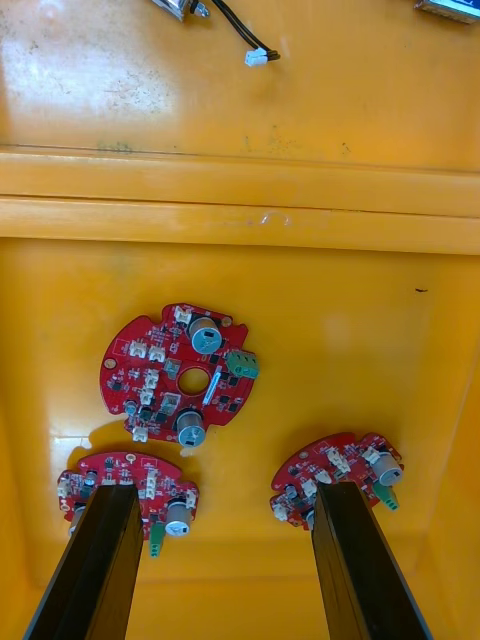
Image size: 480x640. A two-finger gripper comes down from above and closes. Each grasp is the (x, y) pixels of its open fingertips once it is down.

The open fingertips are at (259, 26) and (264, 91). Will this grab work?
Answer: Yes

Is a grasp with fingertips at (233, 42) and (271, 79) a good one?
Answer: No

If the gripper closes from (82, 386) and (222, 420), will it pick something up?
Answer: Yes

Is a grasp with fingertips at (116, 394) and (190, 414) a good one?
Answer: No

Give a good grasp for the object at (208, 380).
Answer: [[90, 353], [210, 429]]

